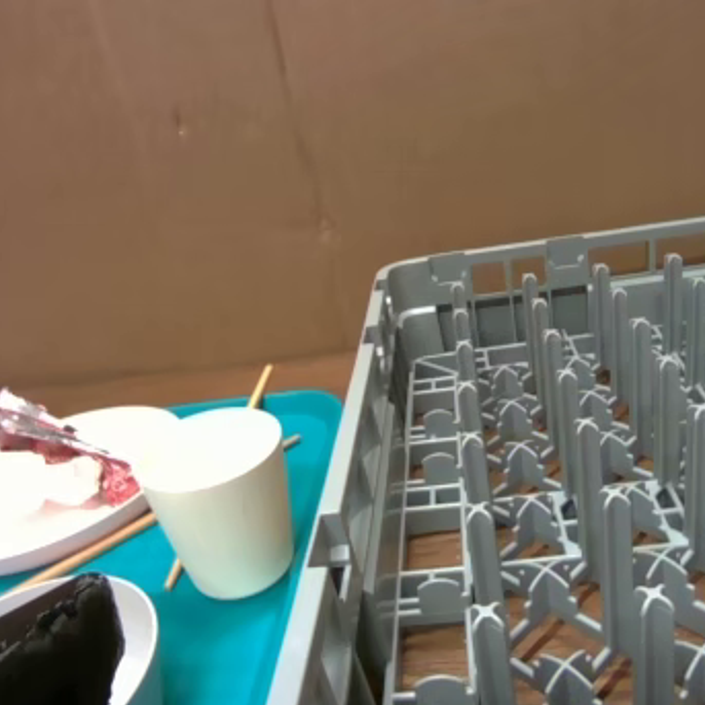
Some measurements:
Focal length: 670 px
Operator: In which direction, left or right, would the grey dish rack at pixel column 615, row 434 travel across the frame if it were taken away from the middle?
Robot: Right.
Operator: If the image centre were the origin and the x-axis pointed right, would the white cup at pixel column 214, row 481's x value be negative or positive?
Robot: Negative.
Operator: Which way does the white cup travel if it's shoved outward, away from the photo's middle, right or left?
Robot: Left.
